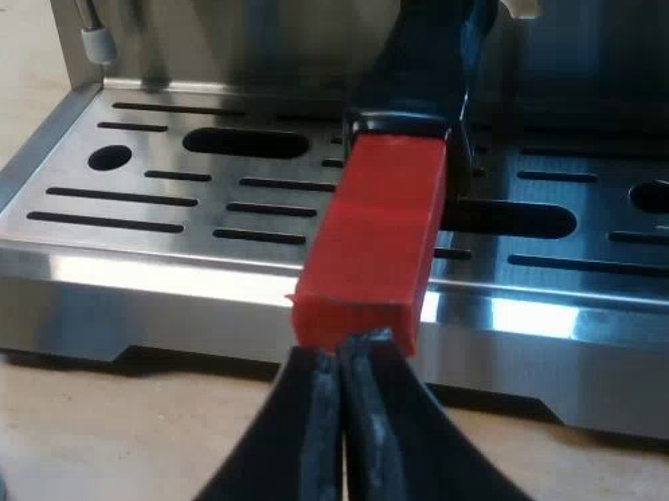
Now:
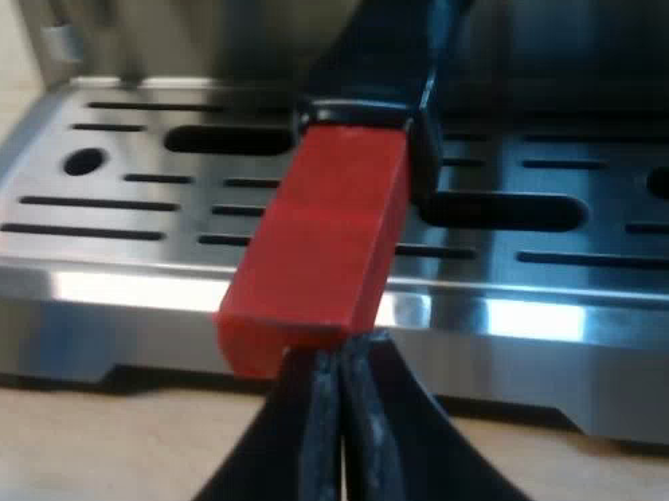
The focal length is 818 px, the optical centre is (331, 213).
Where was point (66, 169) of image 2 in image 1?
[91, 164]
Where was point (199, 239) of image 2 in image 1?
[215, 233]
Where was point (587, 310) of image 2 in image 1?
[574, 310]
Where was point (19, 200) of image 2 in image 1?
[47, 191]
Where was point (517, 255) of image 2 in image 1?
[509, 258]
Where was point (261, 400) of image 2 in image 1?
[268, 388]
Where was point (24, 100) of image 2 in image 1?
[52, 98]
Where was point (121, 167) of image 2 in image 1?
[142, 164]
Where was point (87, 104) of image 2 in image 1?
[113, 104]
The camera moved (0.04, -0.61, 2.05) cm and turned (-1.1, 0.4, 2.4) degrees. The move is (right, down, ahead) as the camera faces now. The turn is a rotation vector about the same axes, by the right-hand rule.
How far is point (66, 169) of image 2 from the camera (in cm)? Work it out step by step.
Same point in image 1: (91, 164)
Lens distortion: small
Without the rotation = (91, 164) rotated by (1.1, -0.4, -2.4) degrees = (82, 158)
Disparity in x = 82 - 66 = 16 px
Pixels from centre = 82 - 331 = -249 px
Depth = (focal length * move right - pixels from centre * move ahead) / disparity = (818 * 0.04 - (-249) * 2.05) / 16 = (32.72 - (-510.45)) / 16 = 543.17 / 16 = 33.9 cm
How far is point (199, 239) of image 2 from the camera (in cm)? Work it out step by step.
Same point in image 1: (215, 233)
Lens distortion: small
Without the rotation = (215, 233) rotated by (1.1, -0.4, -2.4) degrees = (210, 222)
Disparity in y = 222 - 239 = -17 px
Pixels from centre = 222 - 213 = 9 px
Depth = (focal length * move down - pixels from centre * move ahead) / disparity = (818 * (-0.61) - 9 * 2.05) / (-17) = (-498.98 - 18.45) / (-17) = -517.43 / (-17) = 30.4 cm
